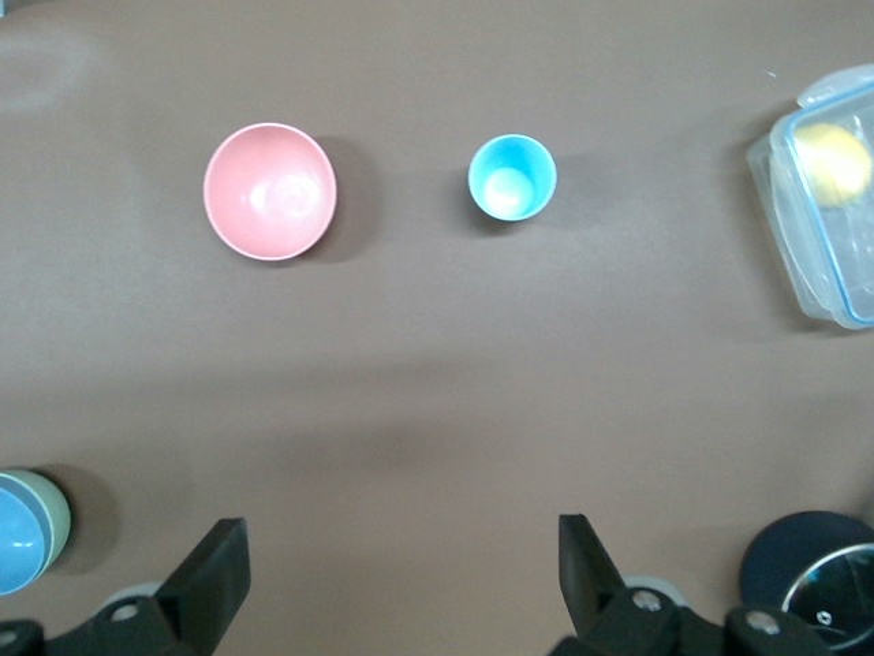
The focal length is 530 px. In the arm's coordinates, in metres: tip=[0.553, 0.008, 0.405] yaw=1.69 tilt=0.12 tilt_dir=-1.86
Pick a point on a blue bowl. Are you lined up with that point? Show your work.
Blue bowl: at (511, 174)
Where the gripper would land: (469, 359)
Offset right in the image ≈ 0.045 m
Offset up in the image ≈ 0.193 m
Image right, in the arm's axes = (cos(yaw), sin(yaw)) = (cos(1.69), sin(1.69)) = (-0.119, 0.993)
Image up, in the arm's axes = (-sin(yaw), cos(yaw)) = (-0.993, -0.119)
Move = offset right × image right + offset up × image up = 0.045 × (-0.119, 0.993) + 0.193 × (-0.993, -0.119) = (-0.197, 0.022) m
Goal = tip + move = (0.553, 0.008) + (-0.197, 0.022) = (0.356, 0.030) m
Distance to move = √((-0.197)² + 0.022²) = 0.198 m
Lined up (within 0.02 m)? 0.198 ≥ 0.02, so no
